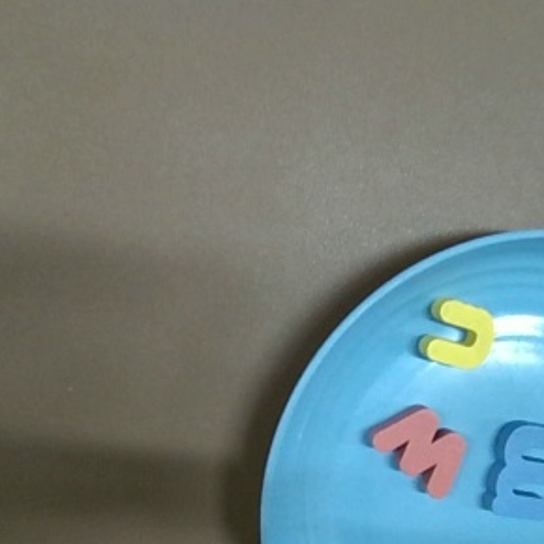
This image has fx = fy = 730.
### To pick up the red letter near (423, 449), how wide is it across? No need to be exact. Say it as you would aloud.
Two centimetres

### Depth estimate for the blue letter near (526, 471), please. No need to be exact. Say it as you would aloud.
Twenty-seven centimetres

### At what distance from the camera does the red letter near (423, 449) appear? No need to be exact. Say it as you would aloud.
Twenty-seven centimetres

